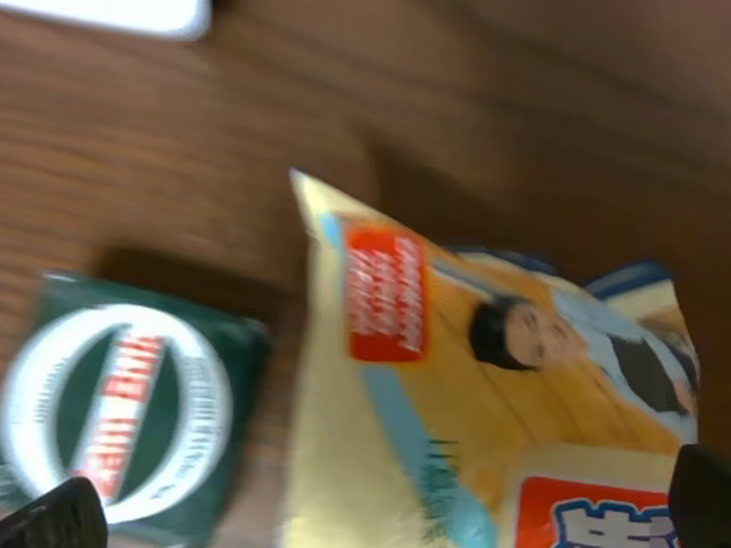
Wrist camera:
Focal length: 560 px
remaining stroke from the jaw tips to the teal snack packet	5 cm
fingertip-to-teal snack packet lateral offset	6 cm to the left
